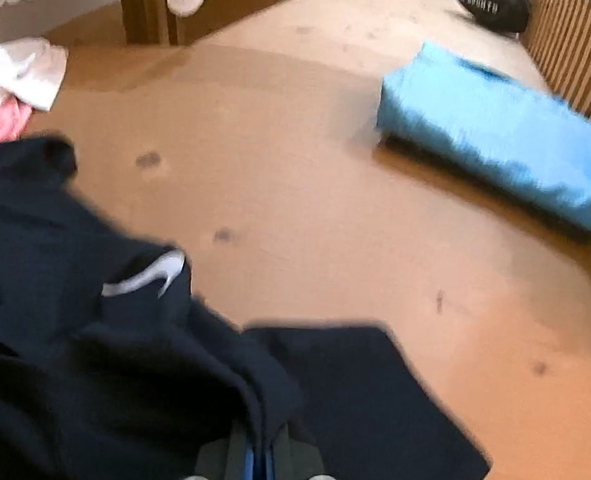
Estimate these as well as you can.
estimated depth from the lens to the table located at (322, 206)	35.7 cm
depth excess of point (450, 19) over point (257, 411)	94.4 cm
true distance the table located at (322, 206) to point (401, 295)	11.2 cm
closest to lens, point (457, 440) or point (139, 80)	point (457, 440)
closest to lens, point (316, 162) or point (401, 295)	point (401, 295)
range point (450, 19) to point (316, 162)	104.5 cm
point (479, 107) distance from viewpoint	42.8 cm
